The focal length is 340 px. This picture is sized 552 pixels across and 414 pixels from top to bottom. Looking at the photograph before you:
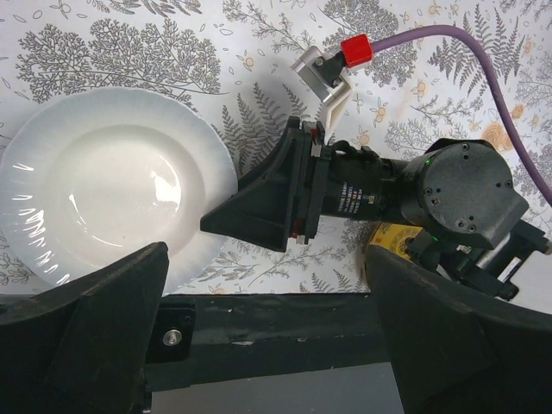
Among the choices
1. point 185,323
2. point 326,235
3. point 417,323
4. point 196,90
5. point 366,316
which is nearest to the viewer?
point 417,323

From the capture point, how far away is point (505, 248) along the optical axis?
26.3 cm

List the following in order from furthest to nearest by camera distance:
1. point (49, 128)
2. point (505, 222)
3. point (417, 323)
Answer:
point (49, 128) → point (505, 222) → point (417, 323)

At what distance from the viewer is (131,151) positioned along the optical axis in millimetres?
297

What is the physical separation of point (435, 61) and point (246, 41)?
0.756ft

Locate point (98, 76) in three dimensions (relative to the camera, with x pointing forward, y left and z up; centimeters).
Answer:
(27.1, 13.8, 10.8)

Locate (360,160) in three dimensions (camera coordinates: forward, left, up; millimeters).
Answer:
(274, -74, 40)

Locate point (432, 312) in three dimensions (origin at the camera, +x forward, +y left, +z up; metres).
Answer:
(0.088, -0.043, -0.027)

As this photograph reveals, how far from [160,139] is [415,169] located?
0.670 ft

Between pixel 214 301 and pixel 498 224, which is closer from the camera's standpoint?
pixel 498 224

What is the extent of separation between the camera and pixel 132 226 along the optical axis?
312 mm

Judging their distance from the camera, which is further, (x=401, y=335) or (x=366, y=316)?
(x=366, y=316)

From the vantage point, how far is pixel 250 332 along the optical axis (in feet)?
1.345

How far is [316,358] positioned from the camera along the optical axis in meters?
0.465

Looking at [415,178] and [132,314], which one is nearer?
[132,314]

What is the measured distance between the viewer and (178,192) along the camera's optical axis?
1.055 ft

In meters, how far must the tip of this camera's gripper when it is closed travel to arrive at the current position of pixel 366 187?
0.147

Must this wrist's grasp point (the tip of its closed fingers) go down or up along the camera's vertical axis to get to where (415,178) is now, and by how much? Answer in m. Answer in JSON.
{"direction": "up", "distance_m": 0.039}

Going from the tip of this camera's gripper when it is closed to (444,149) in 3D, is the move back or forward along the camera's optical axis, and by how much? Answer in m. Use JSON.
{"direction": "forward", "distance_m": 0.064}

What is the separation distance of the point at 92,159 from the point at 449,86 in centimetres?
40.3

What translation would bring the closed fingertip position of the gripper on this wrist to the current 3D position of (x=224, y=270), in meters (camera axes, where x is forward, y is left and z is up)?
(0.220, 0.047, -0.047)

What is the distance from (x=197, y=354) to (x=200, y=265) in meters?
0.140

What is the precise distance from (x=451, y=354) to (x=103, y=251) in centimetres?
28.8

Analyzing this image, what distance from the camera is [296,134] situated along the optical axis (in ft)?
0.813

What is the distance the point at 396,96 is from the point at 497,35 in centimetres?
16.2

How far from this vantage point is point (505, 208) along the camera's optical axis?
0.684 ft

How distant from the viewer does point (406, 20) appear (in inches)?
14.11
